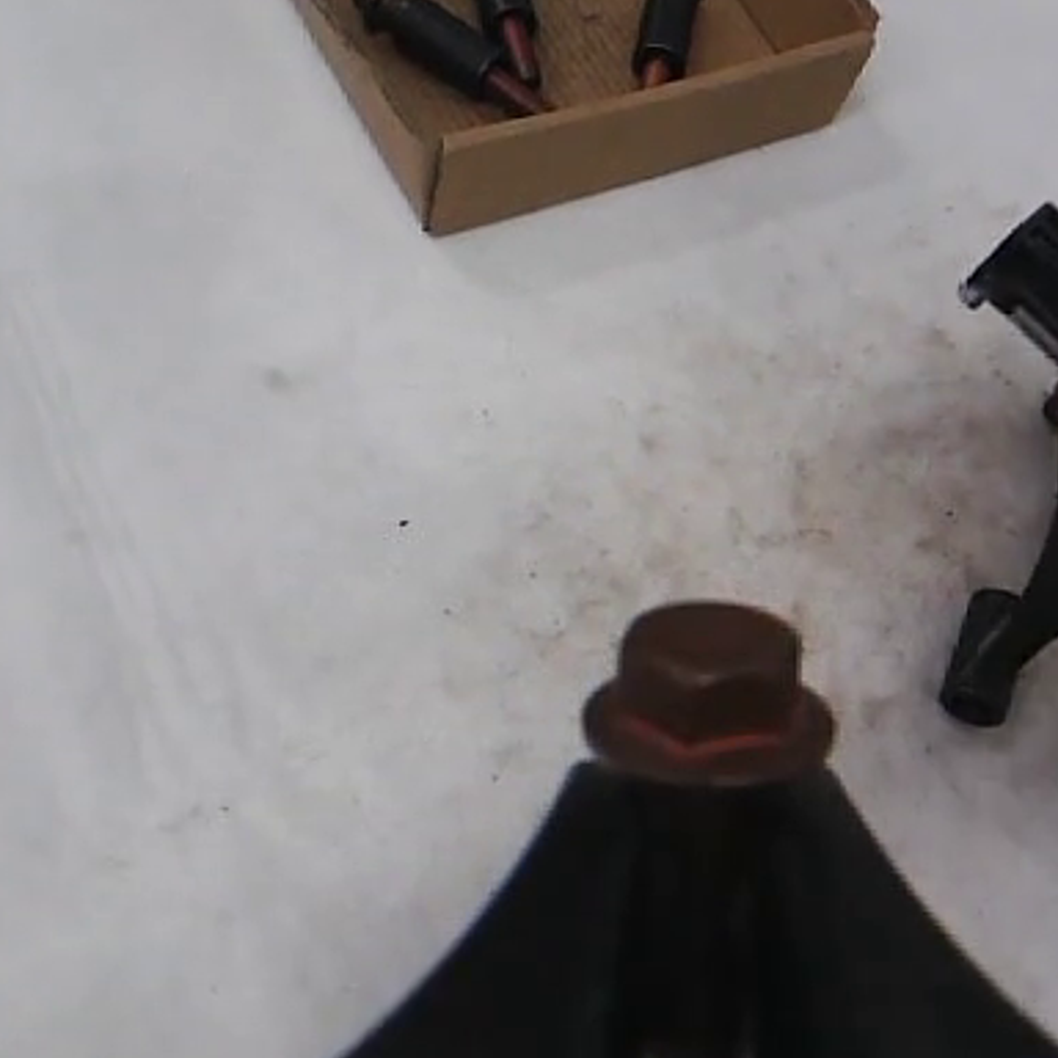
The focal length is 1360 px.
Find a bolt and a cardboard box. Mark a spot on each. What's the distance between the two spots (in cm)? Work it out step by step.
Bolt: at (703, 692), depth ≈ 10.3 cm
Cardboard box: at (640, 139), depth ≈ 41.2 cm
Offset in the image plane ≈ 12.1 cm
Depth offset = 41.2 - 10.3 = 30.9 cm
Total distance = sqrt(offset in the image plane^2 + depth offset^2) = sqrt(12.1^2 + 30.9^2) = 33.2 cm
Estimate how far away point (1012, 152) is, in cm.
47.8
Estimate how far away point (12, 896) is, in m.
0.291
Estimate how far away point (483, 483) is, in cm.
36.6
